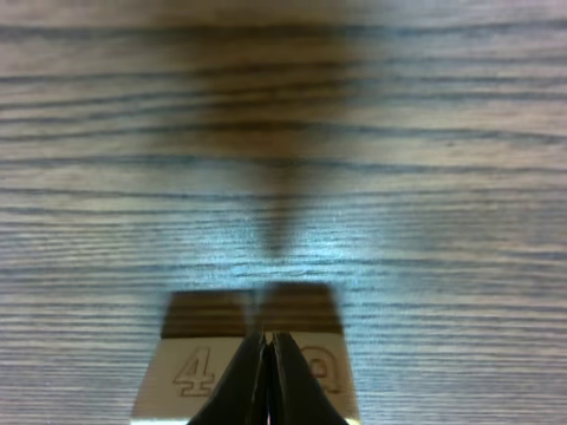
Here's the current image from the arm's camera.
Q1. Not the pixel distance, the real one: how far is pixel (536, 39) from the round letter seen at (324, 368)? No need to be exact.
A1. 10 cm.

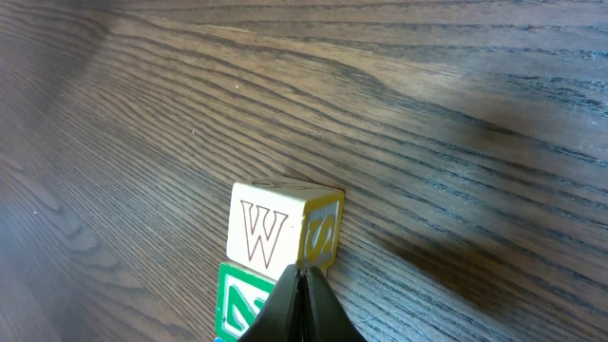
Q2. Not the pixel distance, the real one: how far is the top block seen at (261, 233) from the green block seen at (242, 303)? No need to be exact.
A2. 3 cm.

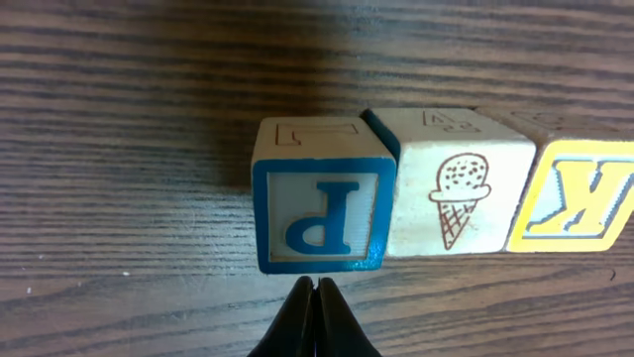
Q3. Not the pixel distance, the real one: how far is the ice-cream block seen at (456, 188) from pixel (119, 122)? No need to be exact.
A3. 9 cm.

